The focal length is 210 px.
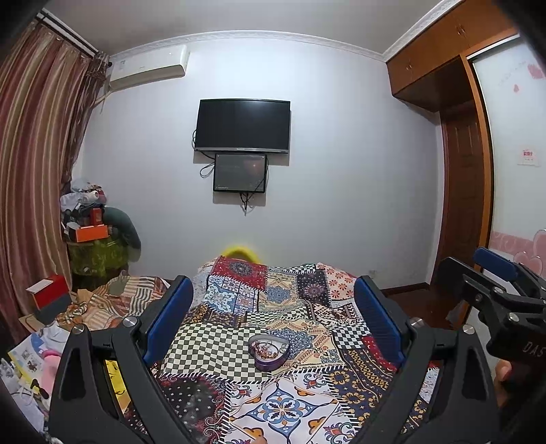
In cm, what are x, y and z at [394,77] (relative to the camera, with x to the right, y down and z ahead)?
(120.2, -141.6, 145.4)

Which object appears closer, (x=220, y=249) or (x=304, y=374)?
(x=304, y=374)

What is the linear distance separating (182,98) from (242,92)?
522mm

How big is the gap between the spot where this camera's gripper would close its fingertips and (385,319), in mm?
73

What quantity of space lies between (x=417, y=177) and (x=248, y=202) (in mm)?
1674

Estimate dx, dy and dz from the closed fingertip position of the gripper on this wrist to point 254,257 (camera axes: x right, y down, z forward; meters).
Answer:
(-0.157, 0.266, 1.562)

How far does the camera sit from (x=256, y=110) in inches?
57.50

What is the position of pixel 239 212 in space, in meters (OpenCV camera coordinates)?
(-0.268, -0.056, 1.630)

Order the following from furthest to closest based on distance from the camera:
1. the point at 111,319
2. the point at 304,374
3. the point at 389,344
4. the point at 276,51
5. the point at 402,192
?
1. the point at 402,192
2. the point at 276,51
3. the point at 111,319
4. the point at 304,374
5. the point at 389,344

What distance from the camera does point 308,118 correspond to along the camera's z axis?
1.570 metres

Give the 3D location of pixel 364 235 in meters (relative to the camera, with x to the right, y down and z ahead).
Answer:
(0.810, 0.134, 1.751)

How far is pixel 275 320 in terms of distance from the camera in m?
0.588

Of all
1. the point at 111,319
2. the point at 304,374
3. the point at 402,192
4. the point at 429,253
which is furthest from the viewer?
the point at 429,253

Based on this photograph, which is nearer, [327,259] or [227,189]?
[227,189]

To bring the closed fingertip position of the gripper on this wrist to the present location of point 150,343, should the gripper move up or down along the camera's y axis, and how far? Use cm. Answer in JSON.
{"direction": "down", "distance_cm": 1.9}

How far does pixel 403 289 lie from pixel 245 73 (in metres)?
2.638

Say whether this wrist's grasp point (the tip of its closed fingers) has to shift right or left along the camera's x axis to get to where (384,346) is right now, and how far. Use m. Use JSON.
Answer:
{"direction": "right", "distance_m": 0.055}

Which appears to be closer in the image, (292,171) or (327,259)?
(292,171)

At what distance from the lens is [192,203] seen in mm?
1586

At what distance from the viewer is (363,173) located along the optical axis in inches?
65.77

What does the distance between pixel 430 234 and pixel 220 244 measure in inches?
85.15

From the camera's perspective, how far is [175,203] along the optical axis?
1571mm

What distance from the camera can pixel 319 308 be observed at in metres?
0.695

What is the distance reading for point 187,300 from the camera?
0.112m

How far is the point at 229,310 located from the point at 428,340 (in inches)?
27.08

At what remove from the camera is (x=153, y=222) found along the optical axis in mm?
1569

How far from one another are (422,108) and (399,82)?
0.507 m
